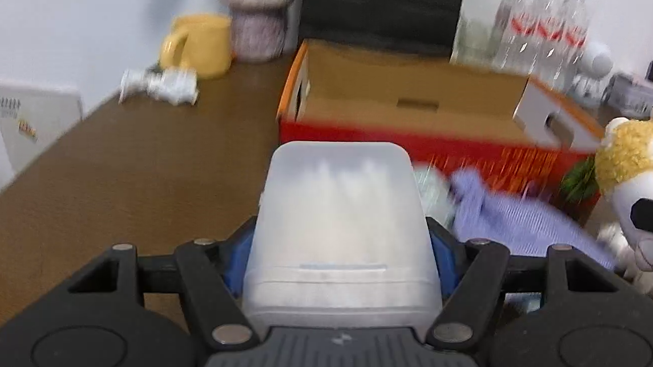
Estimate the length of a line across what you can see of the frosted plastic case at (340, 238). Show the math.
Real size ≈ 5.4 cm
Endpoints: (253, 237), (430, 241)
Size in the image = √((430 − 253)² + (241 − 237)²) = 177 px
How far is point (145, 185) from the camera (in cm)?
29.6
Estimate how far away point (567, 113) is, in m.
0.406
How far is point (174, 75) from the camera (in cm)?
47.2
